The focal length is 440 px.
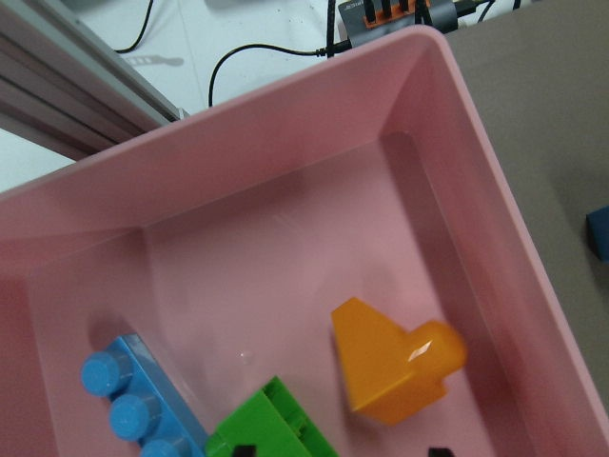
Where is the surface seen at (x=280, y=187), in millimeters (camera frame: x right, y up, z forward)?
(-18, 28, 307)

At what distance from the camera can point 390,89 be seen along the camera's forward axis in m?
0.241

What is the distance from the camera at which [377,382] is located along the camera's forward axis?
0.775ft

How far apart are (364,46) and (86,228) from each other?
0.215m

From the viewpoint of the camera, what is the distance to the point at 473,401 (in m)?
0.265

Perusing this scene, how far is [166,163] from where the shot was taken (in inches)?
9.56

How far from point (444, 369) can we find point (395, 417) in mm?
42

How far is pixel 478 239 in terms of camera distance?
0.237 m

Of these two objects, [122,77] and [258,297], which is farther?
[258,297]

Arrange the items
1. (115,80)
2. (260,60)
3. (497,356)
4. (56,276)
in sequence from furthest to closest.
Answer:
(260,60) → (56,276) → (497,356) → (115,80)

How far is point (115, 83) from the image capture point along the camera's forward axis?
0.219m

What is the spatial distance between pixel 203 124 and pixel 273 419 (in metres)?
0.168

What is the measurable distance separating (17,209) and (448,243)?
0.833 feet

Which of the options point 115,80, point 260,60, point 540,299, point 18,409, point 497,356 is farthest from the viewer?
point 260,60

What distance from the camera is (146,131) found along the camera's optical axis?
0.262 meters

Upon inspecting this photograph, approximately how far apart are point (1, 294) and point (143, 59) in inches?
11.14

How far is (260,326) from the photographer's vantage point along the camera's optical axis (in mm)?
294

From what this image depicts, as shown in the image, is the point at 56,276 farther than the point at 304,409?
Yes

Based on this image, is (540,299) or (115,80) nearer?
(540,299)

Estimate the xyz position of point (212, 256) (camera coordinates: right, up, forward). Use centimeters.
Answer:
(-6.5, -2.1, 30.8)

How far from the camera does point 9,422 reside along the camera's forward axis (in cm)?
28.3

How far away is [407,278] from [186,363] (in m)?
0.160

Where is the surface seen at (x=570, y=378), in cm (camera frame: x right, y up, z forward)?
(10.6, -6.1, 17.6)
